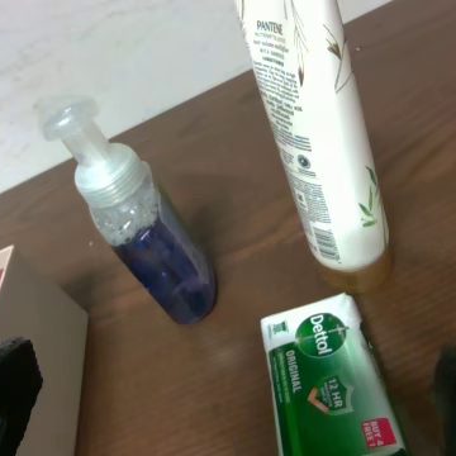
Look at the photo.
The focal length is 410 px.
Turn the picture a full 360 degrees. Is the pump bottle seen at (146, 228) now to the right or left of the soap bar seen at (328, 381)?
Left.
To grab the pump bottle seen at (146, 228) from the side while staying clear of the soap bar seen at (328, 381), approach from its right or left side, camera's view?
Left.
